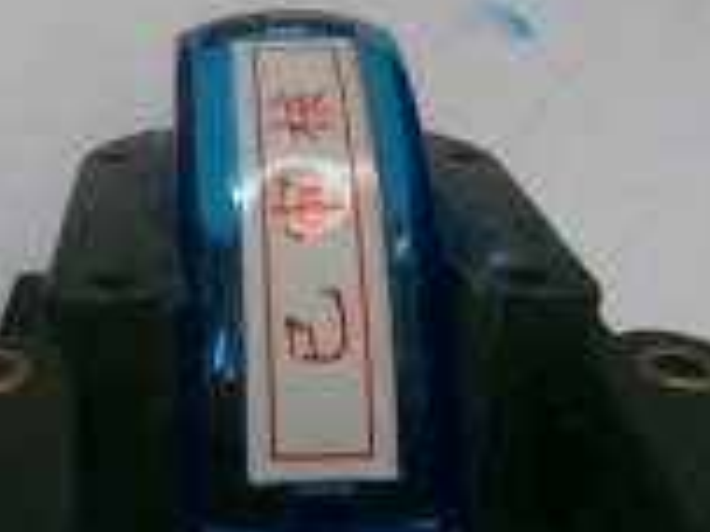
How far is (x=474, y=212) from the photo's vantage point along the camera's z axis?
95 millimetres

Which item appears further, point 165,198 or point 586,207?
point 586,207

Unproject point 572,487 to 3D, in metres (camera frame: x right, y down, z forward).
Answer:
(0.017, 0.018, 0.084)

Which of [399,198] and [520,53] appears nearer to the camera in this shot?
[399,198]

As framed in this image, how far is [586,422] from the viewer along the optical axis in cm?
8.1

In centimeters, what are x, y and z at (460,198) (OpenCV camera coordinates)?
(1.0, -0.6, 9.8)

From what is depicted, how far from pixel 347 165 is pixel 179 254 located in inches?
0.68

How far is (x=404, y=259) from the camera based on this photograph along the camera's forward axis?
91 mm

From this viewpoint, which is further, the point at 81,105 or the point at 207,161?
the point at 81,105

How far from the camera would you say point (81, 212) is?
0.300 ft

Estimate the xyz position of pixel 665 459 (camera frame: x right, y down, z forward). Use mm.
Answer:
(20, 13, 70)

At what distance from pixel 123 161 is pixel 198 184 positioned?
1.8 cm

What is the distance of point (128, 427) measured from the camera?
0.081m

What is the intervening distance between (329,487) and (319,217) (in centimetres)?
2.4

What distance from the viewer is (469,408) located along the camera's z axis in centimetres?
8.7

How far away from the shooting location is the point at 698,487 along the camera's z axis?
6.7 centimetres

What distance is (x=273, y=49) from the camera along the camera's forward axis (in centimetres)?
9.7

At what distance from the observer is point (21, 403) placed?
0.230 feet

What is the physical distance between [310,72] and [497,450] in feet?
0.127
